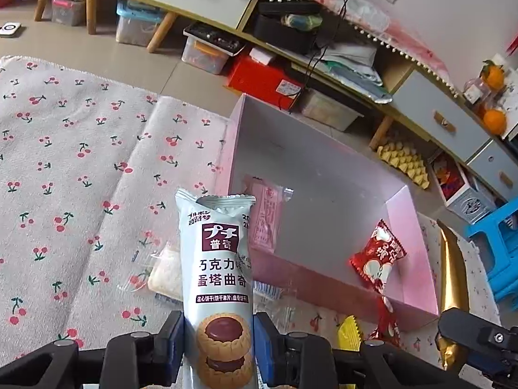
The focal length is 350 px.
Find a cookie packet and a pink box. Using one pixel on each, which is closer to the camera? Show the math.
Cookie packet: pixel (220, 384), depth ≈ 12.9 cm
Pink box: pixel (344, 193), depth ≈ 39.9 cm
Comparison: 12.9 < 39.9
Closer to the camera: cookie packet
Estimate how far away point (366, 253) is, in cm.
33.3
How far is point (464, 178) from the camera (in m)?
1.172
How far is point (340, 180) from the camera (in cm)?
40.9
